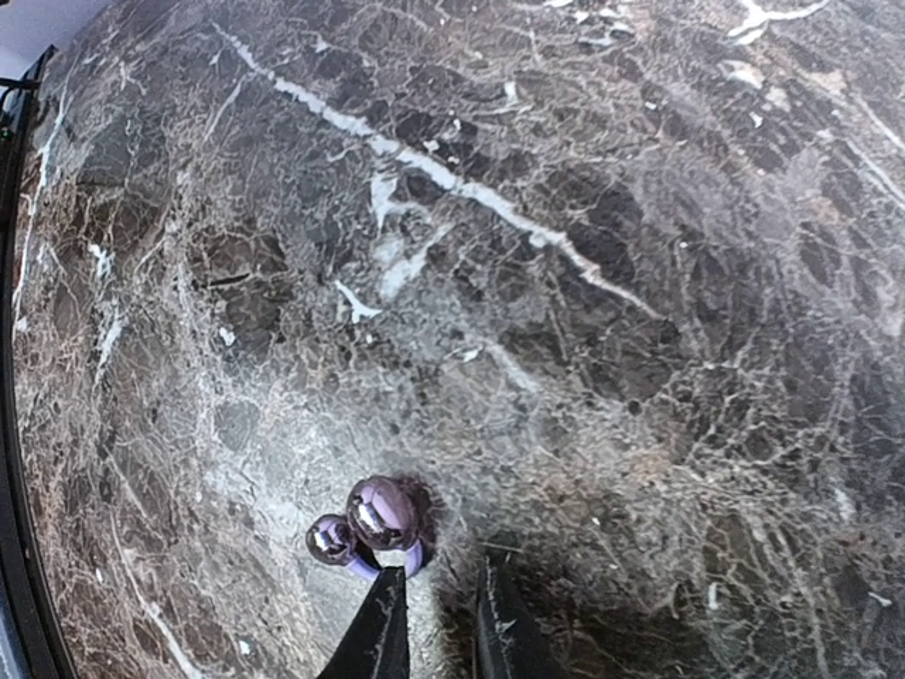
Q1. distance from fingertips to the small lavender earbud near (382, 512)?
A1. 2.1cm.

